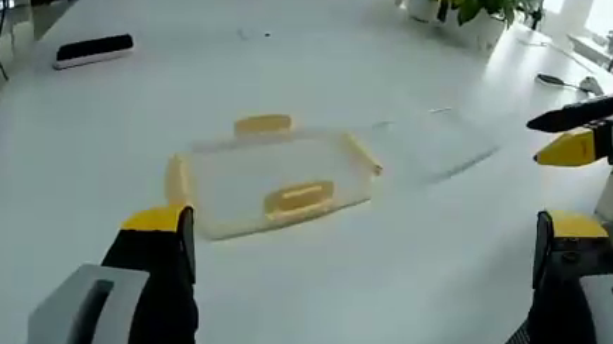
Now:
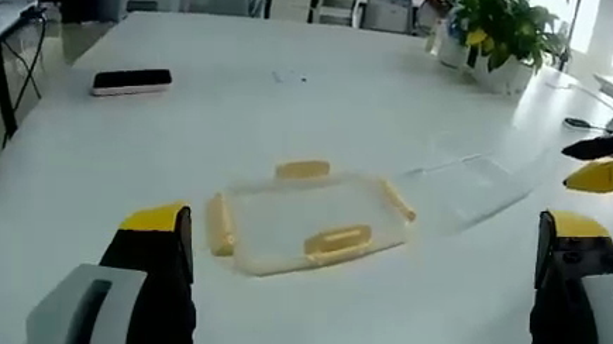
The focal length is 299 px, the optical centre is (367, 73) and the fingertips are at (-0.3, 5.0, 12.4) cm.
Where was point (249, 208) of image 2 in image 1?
[206, 167]
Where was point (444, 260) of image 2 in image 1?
[413, 216]
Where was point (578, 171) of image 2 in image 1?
[550, 144]
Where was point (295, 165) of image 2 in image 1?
[254, 120]
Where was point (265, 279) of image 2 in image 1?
[227, 243]
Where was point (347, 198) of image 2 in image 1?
[309, 152]
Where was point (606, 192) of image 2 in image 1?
[582, 165]
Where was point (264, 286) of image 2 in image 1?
[226, 250]
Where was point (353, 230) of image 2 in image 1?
[314, 186]
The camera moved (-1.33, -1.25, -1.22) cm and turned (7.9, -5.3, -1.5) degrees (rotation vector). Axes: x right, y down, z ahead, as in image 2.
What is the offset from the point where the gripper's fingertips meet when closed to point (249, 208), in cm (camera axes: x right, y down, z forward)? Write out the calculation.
In image 1: (206, 167)
Lens distortion: too large to triangulate
Estimated depth ≈ 25.2 cm
Right of the camera ≈ -11.4 cm
Down from the camera ≈ 13.1 cm
From the fingertips = (right, down, depth) - fingertips = (-11.4, 13.1, 25.2) - (-0.3, 5.0, 12.4) = (-11.1, 8.1, 12.8) cm
Between the fingers? no
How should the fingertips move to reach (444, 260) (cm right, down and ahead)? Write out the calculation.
In image 1: (413, 216)
Lens distortion: too large to triangulate
Estimated depth ≈ 24.0 cm
Right of the camera ≈ 7.5 cm
Down from the camera ≈ 17.9 cm
From the fingertips = (right, down, depth) - fingertips = (7.5, 17.9, 24.0) - (-0.3, 5.0, 12.4) = (7.8, 12.9, 11.6) cm
Between the fingers? no
